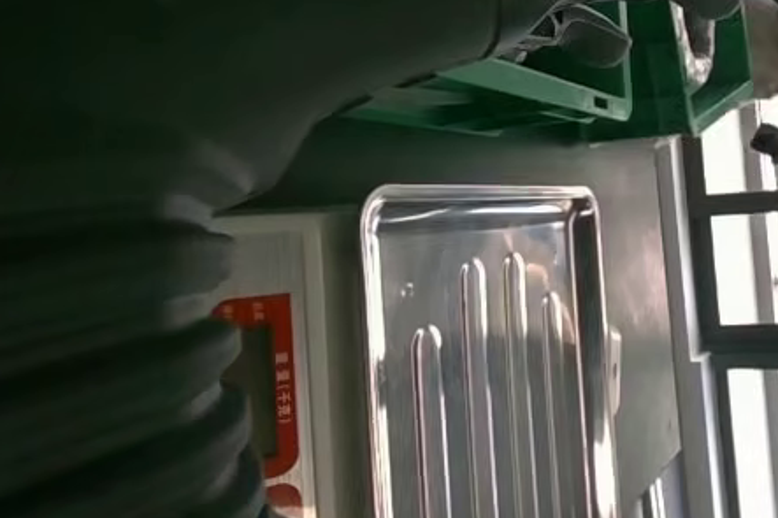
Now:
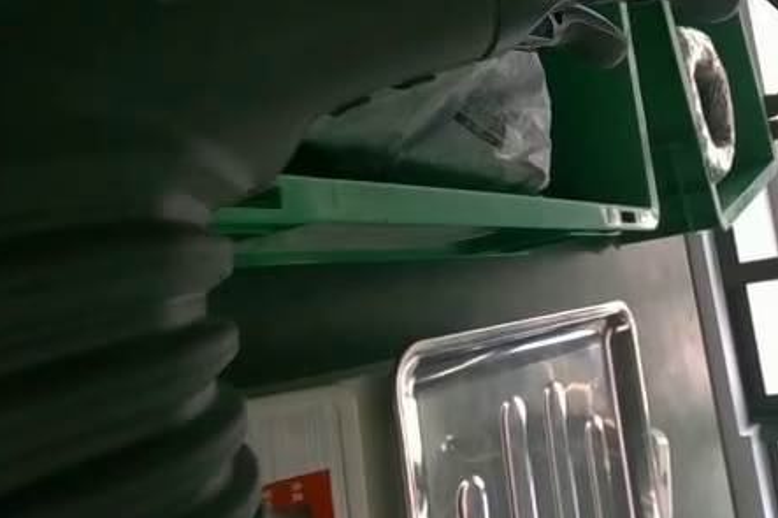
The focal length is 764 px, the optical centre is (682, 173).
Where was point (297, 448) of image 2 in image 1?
[261, 270]
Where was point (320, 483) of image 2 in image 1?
[280, 306]
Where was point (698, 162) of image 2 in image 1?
[675, 68]
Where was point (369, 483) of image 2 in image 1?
[329, 311]
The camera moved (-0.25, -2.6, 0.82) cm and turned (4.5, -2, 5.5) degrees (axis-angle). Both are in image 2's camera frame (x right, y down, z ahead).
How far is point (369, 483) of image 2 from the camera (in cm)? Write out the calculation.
In image 1: (329, 311)
Lens distortion: small
With the camera's turn undone = (329, 311) rotated by (-4.5, 2, -5.5) degrees = (372, 404)
Parallax in y = 404 - 483 = -79 px
Pixels from centre = 404 - 173 = 231 px
Depth = (focal length * move down - pixels from centre * move ahead) / parallax = (764 * (-2.6) - 231 * 0.82) / (-79) = (-1986.4 - 189.42) / (-79) = -2175.82 / (-79) = 27.5 cm
